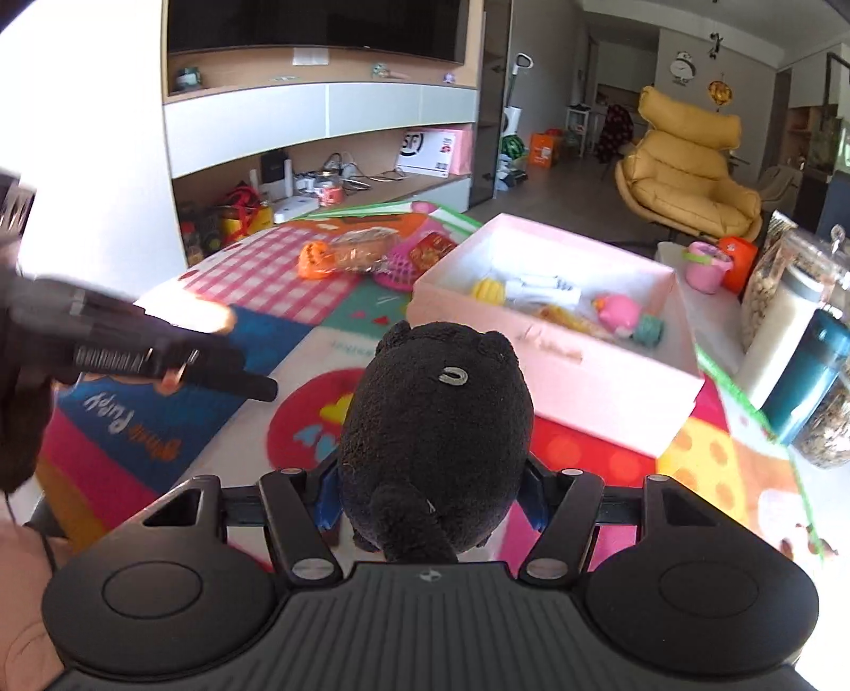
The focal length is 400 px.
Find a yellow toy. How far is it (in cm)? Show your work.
Pixel: (489, 290)
Endpoints: (473, 285), (504, 295)
Size in the image = √((504 - 473)² + (295 - 285)²) = 33 px
Real size ≈ 2.8 cm
Distance from the camera = focal length × real size / size in the image = 400 × 2.8 / 33 = 33.9 cm
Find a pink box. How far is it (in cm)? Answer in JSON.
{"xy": [611, 383], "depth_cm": 22.6}
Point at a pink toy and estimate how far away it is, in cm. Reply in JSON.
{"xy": [619, 314], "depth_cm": 33.1}
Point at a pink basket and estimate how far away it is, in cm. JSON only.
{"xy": [399, 269], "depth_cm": 39.1}
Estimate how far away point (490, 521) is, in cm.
9.4
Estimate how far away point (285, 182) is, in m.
1.38
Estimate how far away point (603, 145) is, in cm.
322.8
